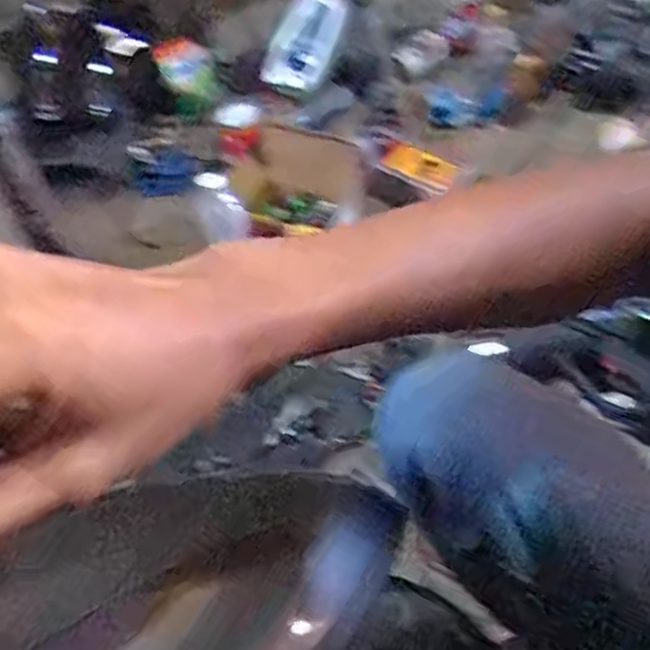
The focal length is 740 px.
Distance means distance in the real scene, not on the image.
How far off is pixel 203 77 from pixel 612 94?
76.5cm

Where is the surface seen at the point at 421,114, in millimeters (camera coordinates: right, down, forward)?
(169, -369, 1301)

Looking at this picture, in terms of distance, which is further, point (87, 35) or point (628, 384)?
point (87, 35)

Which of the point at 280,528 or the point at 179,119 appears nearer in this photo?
the point at 280,528

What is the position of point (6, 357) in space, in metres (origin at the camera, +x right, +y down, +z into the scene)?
(-0.082, 0.008, 0.190)

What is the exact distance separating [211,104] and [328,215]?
19.17 inches

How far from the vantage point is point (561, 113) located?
54.94 inches

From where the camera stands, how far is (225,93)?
149.5cm

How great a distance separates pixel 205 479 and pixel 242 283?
249 millimetres

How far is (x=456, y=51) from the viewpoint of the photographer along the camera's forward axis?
1488 mm

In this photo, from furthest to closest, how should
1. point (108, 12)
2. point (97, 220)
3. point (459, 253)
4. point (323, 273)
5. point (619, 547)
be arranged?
point (108, 12), point (97, 220), point (619, 547), point (459, 253), point (323, 273)

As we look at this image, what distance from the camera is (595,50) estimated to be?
1.283 m

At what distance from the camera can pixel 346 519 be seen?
50.8 cm

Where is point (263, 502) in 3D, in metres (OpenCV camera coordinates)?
(-0.041, 0.118, 0.497)

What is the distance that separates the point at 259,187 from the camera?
130.1 centimetres

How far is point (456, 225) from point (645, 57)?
3.673ft

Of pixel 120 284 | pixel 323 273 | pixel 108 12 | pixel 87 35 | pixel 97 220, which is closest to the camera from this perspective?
pixel 120 284

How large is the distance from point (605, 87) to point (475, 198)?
1.126 m

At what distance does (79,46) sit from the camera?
141.7 centimetres

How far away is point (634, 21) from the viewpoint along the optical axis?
4.047 ft

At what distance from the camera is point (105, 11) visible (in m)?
1.589

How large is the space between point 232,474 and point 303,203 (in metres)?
0.705

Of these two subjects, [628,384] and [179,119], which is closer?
[628,384]
